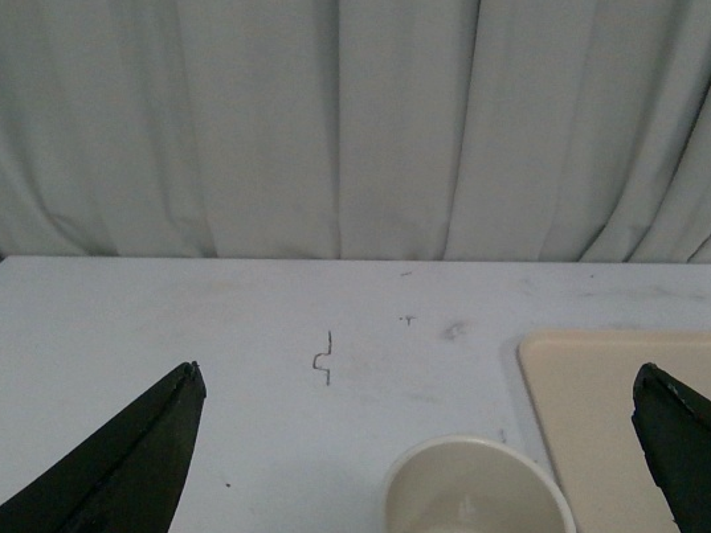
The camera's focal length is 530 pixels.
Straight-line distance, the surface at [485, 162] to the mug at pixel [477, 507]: 0.32 meters.
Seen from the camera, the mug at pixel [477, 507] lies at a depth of 0.32 meters.
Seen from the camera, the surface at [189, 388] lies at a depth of 0.09 meters.
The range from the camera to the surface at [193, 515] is 0.34 meters.
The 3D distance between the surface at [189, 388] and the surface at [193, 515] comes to 0.29 meters.
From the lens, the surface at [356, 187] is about 0.53 meters away.
